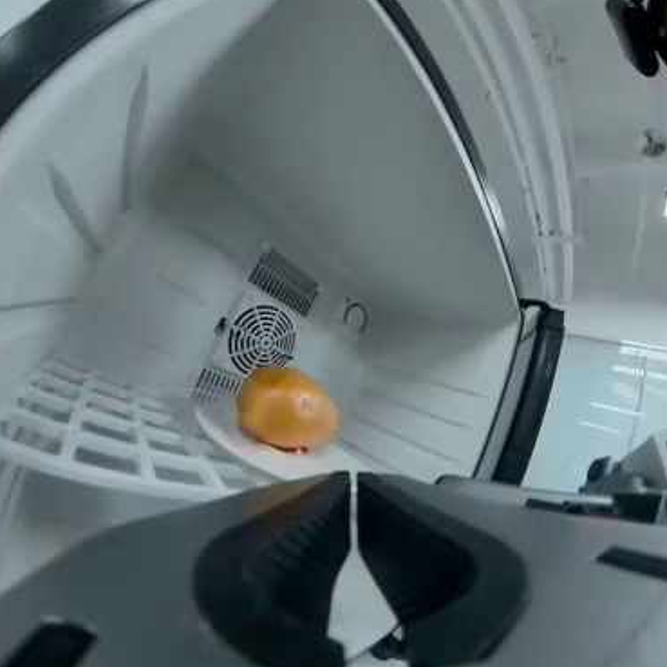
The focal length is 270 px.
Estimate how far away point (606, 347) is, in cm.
215.1
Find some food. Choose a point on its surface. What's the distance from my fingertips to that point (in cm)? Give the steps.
Where the fingertips would meet: pixel (377, 466), depth ≈ 11.0 cm
Food: pixel (282, 405), depth ≈ 18.7 cm
Forward = object depth - fingertip depth = 18.7 - 11.0 = 7.7 cm
Right of the fingertips ≈ -6.2 cm
Down from the fingertips ≈ -0.8 cm
Distance = sqrt(forward^2 + right^2 + down^2) = sqrt(7.7^2 + (-6.2)^2 + (-0.8)^2) = 9.9 cm
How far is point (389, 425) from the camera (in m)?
0.35
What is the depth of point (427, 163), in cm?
16.4
